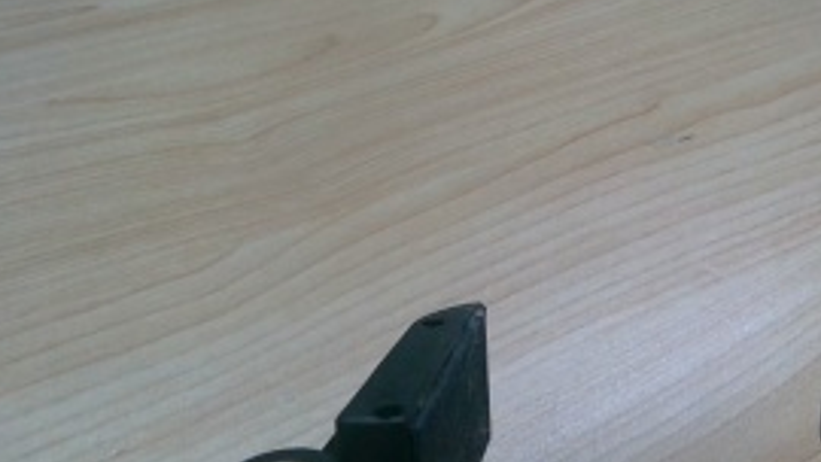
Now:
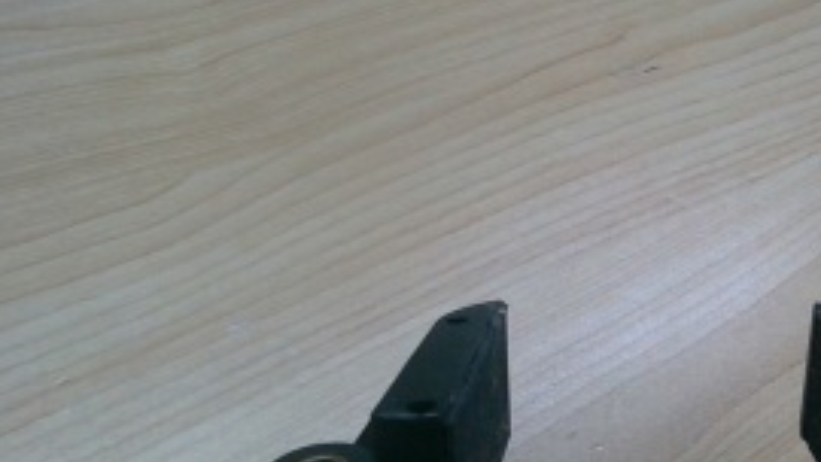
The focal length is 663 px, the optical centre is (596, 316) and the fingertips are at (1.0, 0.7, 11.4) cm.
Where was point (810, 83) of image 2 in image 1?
out of view
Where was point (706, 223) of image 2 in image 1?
[742, 295]
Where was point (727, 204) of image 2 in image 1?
[762, 275]
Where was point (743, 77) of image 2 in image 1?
[775, 146]
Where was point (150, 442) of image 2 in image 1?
out of view
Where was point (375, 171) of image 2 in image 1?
[418, 241]
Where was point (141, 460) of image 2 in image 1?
out of view
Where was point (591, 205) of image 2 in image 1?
[628, 276]
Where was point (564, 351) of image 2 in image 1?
[603, 426]
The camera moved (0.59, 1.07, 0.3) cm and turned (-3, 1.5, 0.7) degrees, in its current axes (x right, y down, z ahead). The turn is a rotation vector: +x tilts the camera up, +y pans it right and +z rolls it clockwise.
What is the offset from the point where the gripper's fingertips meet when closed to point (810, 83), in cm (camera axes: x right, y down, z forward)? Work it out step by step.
Same point in image 1: out of view, so can't triangulate
Depth ≈ 24.4 cm
Right of the camera = (x - centre x) * depth / focal length = (810 - 596) * 24.4 / 663 = 7.9 cm
Down from the camera = (y - centre y) * depth / focal length = (83 - 316) * 24.4 / 663 = -8.6 cm
Offset = (right, down, depth) - fingertips = (7.9, -8.6, 24.4) - (1.0, 0.7, 11.4) = (6.9, -9.3, 13.0) cm
Between the fingers? no
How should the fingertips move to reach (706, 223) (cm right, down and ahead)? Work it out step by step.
Same point in image 1: (742, 295)
Lens distortion: small
Corrected for the turn = (742, 295) rotated by (3, -1.5, -0.7) degrees = (724, 259)
Parallax in y = 259 - 223 = 36 px
Pixels from centre = 259 - 316 = -57 px
Depth = (focal length * move down - pixels from centre * move ahead) / parallax = (663 * 1.07 - (-57) * 0.3) / 36 = (709.41 - (-17.1)) / 36 = 726.51 / 36 = 20.2 cm
Right of the camera = (x - centre x) * depth / focal length = (706 - 596) * 20.2 / 663 = 3.4 cm
Down from the camera = (y - centre y) * depth / focal length = (223 - 316) * 20.2 / 663 = -2.8 cm
Offset = (right, down, depth) - fingertips = (3.4, -2.8, 20.2) - (1.0, 0.7, 11.4) = (2.4, -3.5, 8.8) cm
Between the fingers? no
